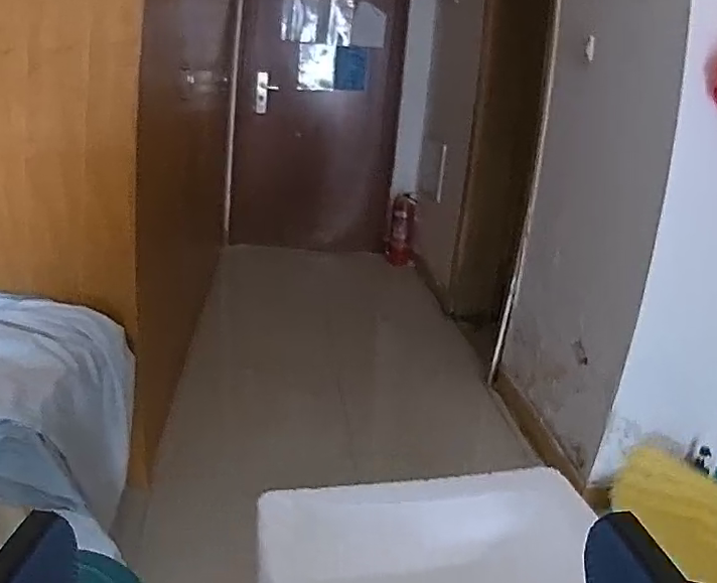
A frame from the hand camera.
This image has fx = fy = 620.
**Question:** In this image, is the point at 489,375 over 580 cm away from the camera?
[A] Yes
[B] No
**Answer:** B

